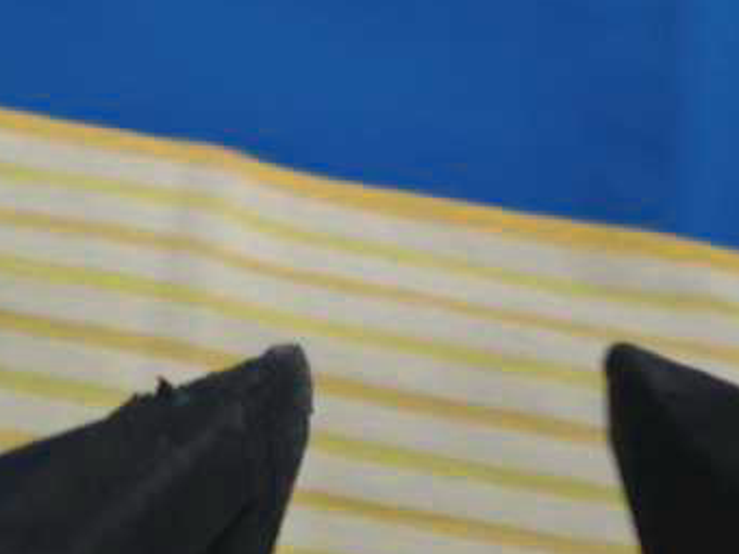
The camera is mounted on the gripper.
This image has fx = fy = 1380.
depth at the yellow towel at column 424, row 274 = 32.5 centimetres.
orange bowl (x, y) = Not in frame.
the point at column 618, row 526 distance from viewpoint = 29.9 centimetres.
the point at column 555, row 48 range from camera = 36.3 centimetres.
